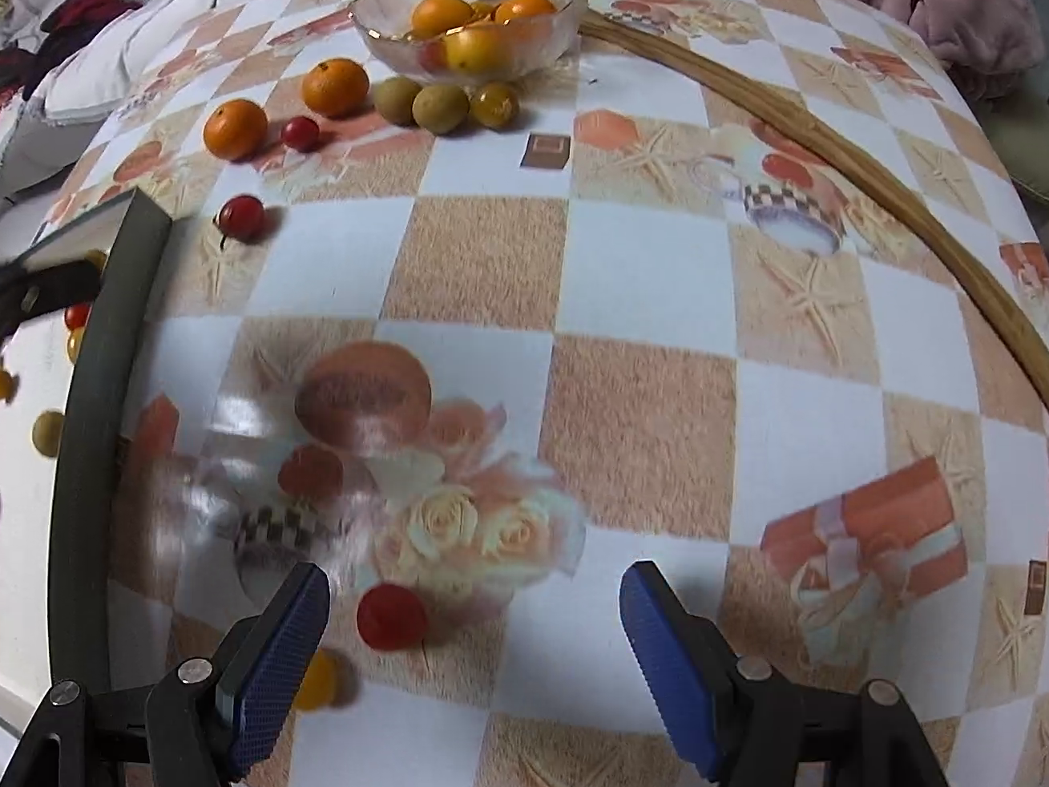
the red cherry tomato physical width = 2.1cm
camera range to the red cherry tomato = 13.8cm
